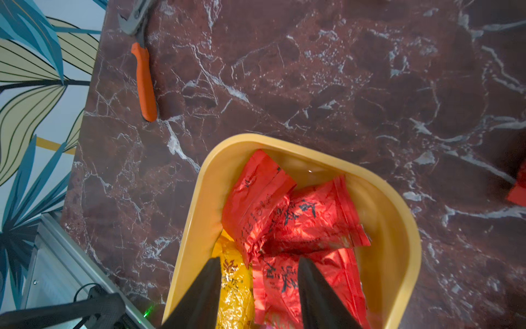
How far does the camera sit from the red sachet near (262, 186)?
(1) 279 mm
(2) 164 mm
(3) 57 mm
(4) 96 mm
(2)
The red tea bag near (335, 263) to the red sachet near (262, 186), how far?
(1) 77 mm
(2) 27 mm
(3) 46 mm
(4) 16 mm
(1)
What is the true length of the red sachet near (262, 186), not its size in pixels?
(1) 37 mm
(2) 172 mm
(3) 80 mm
(3)
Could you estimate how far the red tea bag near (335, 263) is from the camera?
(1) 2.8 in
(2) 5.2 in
(2)
